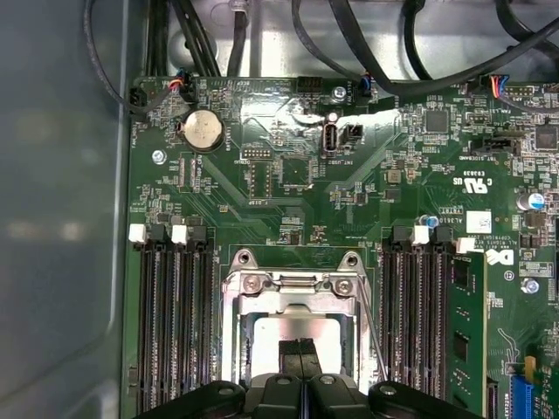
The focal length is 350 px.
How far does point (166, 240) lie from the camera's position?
0.169 m

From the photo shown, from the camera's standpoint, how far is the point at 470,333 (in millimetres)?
154

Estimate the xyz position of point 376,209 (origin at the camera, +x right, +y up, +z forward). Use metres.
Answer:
(0.051, 0.002, 0.181)

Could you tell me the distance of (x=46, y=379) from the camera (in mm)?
126

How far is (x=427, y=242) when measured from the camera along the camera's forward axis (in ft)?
0.558

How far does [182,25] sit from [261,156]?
0.295 ft

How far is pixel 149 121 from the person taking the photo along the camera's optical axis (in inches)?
7.26

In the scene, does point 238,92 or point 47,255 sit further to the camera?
point 238,92

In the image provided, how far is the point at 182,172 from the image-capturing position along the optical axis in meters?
0.183

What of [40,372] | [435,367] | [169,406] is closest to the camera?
[169,406]

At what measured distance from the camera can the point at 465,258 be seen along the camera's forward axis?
6.28 inches

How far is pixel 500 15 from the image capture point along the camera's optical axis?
0.173 m

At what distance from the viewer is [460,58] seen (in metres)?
0.196

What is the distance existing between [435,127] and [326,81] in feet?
0.205

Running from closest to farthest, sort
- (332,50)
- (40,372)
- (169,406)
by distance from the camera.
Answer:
(169,406), (40,372), (332,50)

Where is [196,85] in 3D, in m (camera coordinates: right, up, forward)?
(-0.043, 0.068, 0.184)

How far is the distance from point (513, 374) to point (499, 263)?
0.188ft

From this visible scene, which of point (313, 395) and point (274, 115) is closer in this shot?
point (313, 395)

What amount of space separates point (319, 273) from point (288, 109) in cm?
8.7

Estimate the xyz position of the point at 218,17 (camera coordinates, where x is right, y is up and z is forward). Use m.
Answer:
(-0.035, 0.115, 0.203)

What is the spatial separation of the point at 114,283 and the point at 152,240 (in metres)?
0.030

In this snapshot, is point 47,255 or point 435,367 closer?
point 47,255

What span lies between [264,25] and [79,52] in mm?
103
